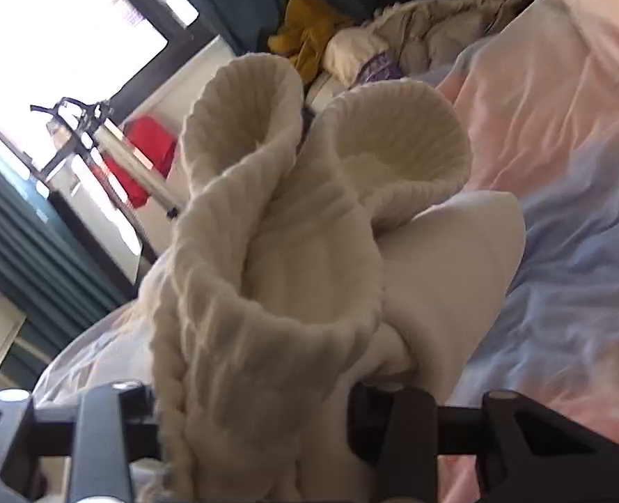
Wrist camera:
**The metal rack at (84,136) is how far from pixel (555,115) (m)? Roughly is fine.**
~1.45m

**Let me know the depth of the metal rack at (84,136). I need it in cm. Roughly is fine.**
~154cm

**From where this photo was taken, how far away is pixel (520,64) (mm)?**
~609mm

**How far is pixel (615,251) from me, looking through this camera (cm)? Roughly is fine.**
~38cm

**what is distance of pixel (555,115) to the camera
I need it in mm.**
~515mm

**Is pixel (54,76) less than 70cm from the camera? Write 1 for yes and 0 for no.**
0

